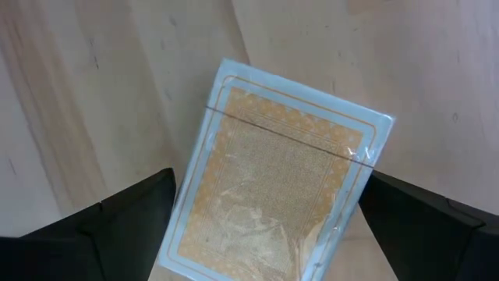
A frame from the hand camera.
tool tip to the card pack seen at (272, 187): 0.9 inches
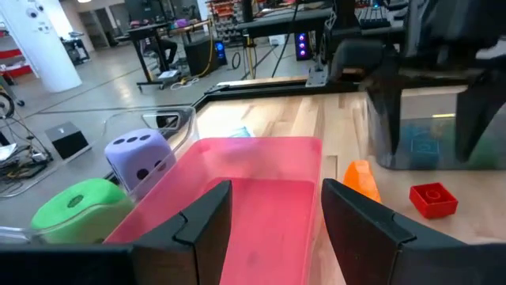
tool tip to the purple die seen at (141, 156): 12.2 inches
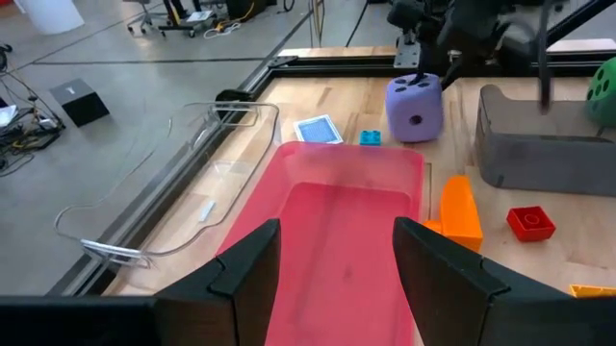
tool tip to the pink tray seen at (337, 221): 11.4 inches
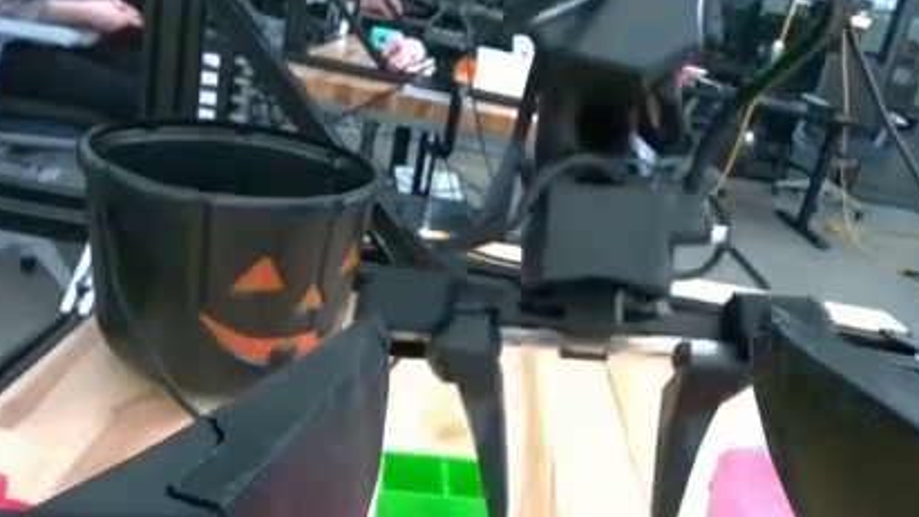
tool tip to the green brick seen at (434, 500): 10.2 inches
